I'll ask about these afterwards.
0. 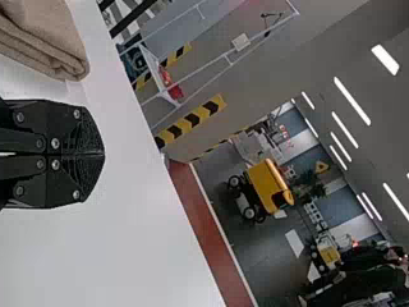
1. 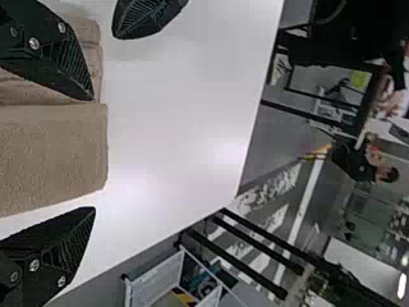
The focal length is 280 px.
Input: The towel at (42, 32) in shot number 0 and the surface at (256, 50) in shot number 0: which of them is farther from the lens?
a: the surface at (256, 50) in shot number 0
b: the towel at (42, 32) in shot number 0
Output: a
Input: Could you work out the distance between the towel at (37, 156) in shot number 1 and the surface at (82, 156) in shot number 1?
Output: 0.2 ft.
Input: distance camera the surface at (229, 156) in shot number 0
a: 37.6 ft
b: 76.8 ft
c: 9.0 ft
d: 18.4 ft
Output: d
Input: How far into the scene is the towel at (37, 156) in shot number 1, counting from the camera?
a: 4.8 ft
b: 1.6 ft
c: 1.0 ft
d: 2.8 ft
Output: c
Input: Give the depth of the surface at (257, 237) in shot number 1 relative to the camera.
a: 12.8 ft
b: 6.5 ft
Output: a
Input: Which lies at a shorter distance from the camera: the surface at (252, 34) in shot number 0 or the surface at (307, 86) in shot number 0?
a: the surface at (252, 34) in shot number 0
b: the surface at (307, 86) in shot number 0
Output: a
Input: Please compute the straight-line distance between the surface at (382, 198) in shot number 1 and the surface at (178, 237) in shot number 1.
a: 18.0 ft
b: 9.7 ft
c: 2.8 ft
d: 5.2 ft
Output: a
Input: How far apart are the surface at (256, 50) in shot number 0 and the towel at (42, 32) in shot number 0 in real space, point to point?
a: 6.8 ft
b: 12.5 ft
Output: a
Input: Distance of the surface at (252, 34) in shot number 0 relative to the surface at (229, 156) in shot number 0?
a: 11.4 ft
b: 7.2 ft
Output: a
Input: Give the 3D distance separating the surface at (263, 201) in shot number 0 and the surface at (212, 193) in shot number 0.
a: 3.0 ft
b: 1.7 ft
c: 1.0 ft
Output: a
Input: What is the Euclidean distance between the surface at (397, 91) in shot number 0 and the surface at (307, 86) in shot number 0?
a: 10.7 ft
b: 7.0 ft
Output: b
